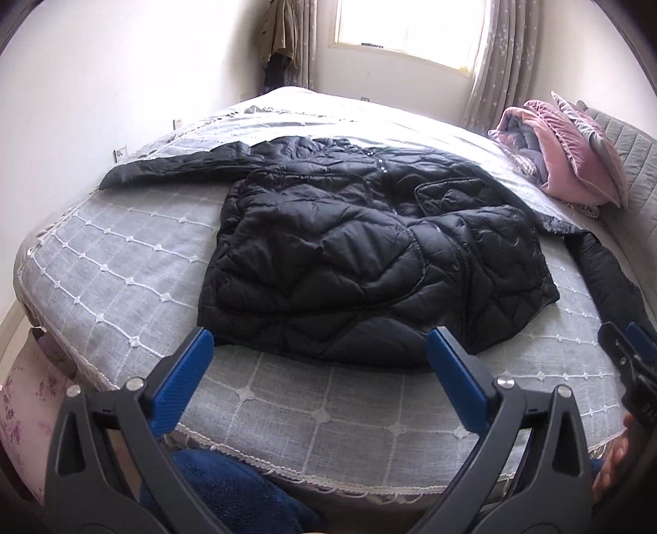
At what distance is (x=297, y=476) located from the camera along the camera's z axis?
0.494ft

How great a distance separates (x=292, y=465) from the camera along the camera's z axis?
0.517ft

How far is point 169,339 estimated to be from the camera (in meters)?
0.22

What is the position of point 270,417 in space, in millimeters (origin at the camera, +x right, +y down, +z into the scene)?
(-43, 136, 188)

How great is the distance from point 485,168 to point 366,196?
2.184 feet

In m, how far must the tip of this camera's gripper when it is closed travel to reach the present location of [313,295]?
0.10

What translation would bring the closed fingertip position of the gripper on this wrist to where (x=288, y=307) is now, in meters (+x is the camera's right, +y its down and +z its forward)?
(-0.028, 0.008, 0.098)

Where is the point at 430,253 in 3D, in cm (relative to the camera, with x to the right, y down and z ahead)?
(11.2, -0.8, 23.7)

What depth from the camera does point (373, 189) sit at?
41.2 cm

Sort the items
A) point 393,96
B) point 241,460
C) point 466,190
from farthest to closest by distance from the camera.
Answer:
point 393,96 > point 466,190 > point 241,460

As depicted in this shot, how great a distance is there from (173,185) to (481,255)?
544 mm

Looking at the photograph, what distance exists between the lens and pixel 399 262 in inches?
9.06

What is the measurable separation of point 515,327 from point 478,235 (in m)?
0.12

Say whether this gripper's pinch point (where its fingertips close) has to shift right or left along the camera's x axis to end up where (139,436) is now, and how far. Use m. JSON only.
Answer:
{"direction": "left", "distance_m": 0.048}

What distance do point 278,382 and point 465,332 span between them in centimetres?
19.0

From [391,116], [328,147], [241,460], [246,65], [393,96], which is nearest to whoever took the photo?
[241,460]

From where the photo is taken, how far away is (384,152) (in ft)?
1.80

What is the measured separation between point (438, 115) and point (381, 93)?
608 millimetres

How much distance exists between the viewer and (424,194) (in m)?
0.41

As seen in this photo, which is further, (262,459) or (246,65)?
(246,65)

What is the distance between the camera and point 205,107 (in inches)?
57.05

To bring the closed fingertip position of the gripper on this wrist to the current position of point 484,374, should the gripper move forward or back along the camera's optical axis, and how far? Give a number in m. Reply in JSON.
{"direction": "back", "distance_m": 0.060}

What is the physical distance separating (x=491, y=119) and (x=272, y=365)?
2.64 metres

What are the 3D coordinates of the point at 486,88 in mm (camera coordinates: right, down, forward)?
(1523, -1577, 1504)

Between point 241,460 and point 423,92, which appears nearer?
point 241,460

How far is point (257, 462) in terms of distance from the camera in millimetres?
156

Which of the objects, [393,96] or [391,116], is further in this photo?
[393,96]
